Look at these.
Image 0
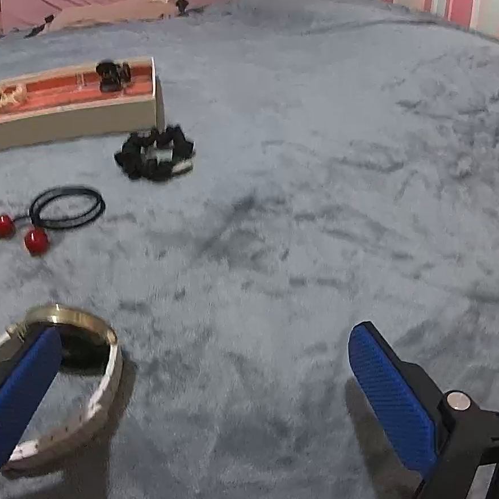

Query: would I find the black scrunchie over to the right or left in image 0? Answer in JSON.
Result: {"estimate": "left"}
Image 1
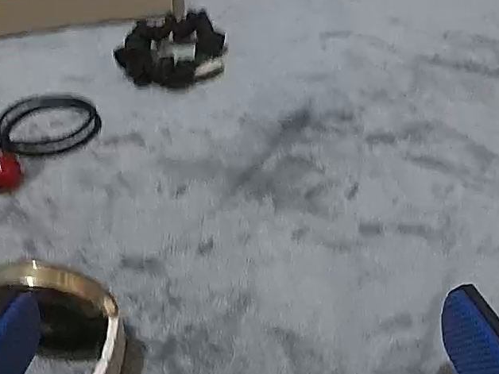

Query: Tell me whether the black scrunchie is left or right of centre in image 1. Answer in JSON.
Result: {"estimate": "left"}
